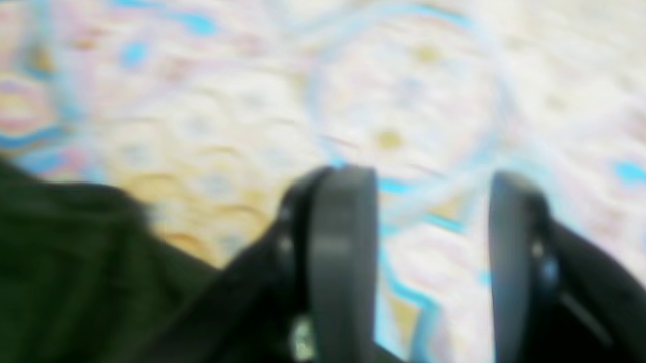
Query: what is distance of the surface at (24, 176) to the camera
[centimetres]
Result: The camera is 26.1 centimetres from the surface at (24, 176).
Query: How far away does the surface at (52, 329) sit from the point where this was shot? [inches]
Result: Looks like 9.0 inches.
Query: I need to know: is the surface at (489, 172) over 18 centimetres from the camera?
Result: Yes
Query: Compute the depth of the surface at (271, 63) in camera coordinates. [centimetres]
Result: Maybe 26.2 centimetres.
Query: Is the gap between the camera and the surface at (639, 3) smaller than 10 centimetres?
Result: No
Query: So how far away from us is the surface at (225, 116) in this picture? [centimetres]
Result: 25.8 centimetres, roughly.
